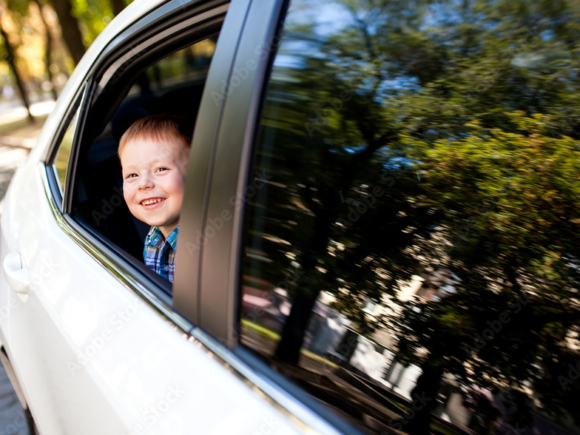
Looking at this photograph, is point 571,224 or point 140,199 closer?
point 571,224

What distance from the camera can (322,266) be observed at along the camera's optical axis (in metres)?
0.99

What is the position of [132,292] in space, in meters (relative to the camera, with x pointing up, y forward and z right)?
(-0.20, 1.32, -0.41)

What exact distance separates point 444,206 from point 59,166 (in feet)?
5.99

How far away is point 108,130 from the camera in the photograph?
243 centimetres

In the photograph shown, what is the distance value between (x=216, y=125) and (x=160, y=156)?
0.77 m

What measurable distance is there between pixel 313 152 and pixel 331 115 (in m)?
0.09

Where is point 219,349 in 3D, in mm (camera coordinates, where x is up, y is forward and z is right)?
(-274, 1035, -146)

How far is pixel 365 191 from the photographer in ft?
3.27

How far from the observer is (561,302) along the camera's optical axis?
30.8 inches

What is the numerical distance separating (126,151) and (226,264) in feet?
3.51

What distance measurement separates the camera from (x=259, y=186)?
3.39 feet

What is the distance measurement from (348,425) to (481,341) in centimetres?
26

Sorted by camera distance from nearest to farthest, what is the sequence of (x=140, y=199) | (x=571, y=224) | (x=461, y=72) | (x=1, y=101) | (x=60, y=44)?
(x=571, y=224) → (x=461, y=72) → (x=140, y=199) → (x=60, y=44) → (x=1, y=101)

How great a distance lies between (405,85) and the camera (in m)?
1.04

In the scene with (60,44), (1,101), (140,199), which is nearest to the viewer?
(140,199)

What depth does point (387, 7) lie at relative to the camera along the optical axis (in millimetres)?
1054

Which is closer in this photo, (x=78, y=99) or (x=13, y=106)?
(x=78, y=99)

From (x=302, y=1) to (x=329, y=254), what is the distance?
0.53 m

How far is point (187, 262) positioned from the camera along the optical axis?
1134 millimetres

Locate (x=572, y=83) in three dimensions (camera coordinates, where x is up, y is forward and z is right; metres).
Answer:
(0.24, 0.89, 0.50)

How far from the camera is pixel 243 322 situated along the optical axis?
3.37 feet

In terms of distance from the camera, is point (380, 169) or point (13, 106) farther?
point (13, 106)
